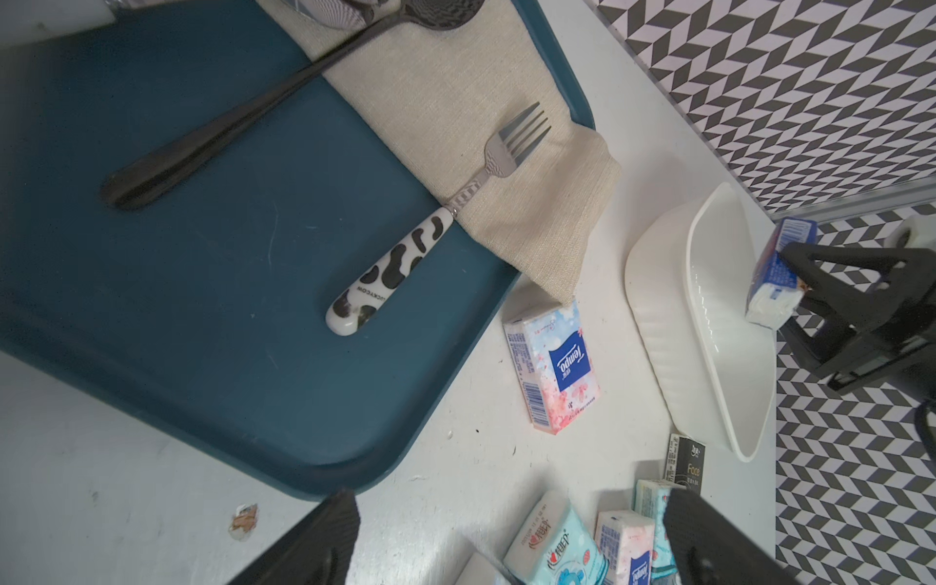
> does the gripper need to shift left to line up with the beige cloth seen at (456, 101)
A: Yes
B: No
A
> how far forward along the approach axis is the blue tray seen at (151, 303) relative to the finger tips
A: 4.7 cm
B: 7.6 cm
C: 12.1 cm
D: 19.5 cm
A
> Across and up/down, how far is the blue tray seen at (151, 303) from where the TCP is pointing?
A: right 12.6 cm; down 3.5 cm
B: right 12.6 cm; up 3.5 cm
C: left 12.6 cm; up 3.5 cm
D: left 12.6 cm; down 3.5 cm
C
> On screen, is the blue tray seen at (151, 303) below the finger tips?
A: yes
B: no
B
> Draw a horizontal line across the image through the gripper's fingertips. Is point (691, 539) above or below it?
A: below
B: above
A
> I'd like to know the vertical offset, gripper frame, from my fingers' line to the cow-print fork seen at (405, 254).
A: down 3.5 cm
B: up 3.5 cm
B
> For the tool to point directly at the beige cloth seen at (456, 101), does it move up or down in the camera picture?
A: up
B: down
A
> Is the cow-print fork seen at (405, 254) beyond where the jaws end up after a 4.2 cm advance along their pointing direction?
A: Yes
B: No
A
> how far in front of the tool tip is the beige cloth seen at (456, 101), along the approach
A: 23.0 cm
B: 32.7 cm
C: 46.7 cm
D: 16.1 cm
D
